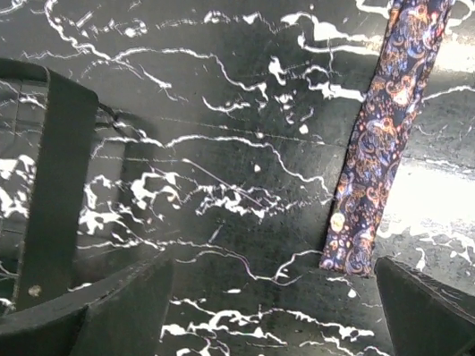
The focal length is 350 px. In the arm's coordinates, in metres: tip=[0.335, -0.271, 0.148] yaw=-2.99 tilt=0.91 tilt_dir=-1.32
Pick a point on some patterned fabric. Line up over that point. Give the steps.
Patterned fabric: pixel (418, 21)
Spot straight below the gripper: (299, 249)
Gap right in the picture ≈ 0.090 m
Gap up in the picture ≈ 0.174 m
Picture right, in the arm's axes = (cos(yaw), sin(yaw)) = (cos(-2.99), sin(-2.99)) = (-0.989, -0.151)
Picture up, in the arm's axes = (-sin(yaw), cos(yaw)) = (0.151, -0.989)
Move = gap right × picture right + gap up × picture up = 0.090 × (-0.989, -0.151) + 0.174 × (0.151, -0.989) = (-0.063, -0.186) m
Goal = tip + move = (0.335, -0.271) + (-0.063, -0.186) = (0.272, -0.457) m
Length of the move = √((-0.063)² + (-0.186)²) = 0.196 m
Lined up already (within 0.02 m)? 0.196 ≥ 0.02, so no
